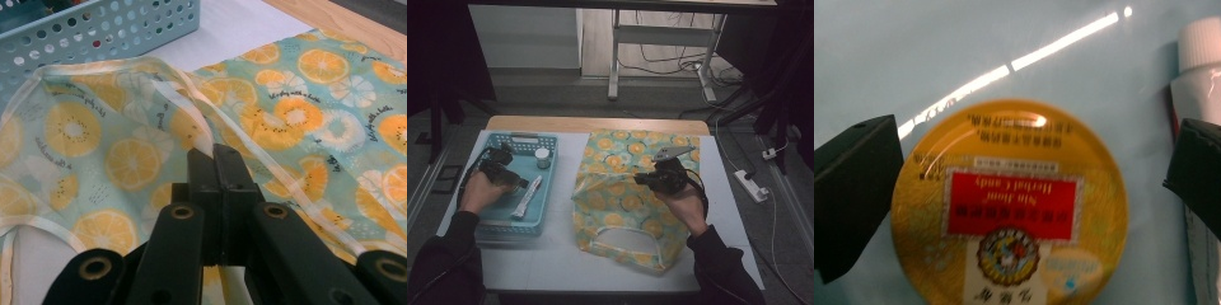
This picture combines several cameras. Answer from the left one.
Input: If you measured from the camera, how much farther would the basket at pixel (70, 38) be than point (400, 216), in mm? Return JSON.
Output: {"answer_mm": 47}
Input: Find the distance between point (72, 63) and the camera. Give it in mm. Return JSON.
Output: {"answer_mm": 282}
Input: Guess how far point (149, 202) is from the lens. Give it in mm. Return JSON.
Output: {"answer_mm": 220}
